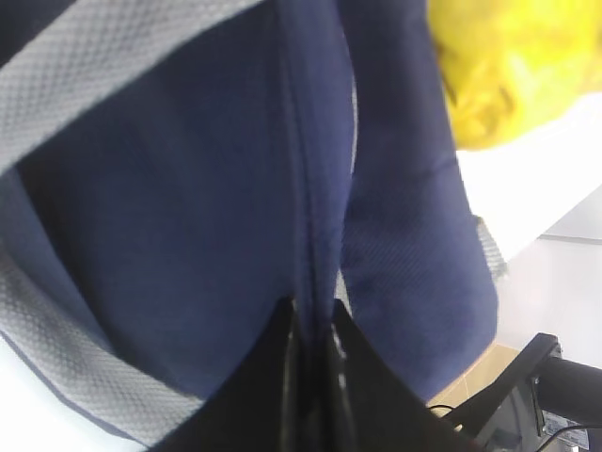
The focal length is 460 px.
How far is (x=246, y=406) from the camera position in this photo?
0.072m

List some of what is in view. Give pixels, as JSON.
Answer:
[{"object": "grey strap", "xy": [66, 84]}]

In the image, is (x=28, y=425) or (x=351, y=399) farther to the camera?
(x=28, y=425)

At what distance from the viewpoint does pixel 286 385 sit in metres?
0.079

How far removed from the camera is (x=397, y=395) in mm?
76

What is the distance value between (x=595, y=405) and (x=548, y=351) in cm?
8.0

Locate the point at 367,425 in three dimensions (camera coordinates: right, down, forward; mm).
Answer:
(9, 31, 66)

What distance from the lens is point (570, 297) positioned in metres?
1.067

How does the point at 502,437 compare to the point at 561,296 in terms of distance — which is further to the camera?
the point at 561,296

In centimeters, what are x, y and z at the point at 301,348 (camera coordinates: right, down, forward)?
(0.0, 3.0, 10.0)

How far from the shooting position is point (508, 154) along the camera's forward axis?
1.694 feet

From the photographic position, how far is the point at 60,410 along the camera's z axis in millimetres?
255

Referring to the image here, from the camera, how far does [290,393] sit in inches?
3.07

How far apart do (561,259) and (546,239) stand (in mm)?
53

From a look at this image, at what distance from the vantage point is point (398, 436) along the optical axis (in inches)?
2.50

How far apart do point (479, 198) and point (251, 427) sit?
46.6 centimetres

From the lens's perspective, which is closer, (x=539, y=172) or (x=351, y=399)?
(x=351, y=399)

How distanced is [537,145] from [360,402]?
1.847 ft
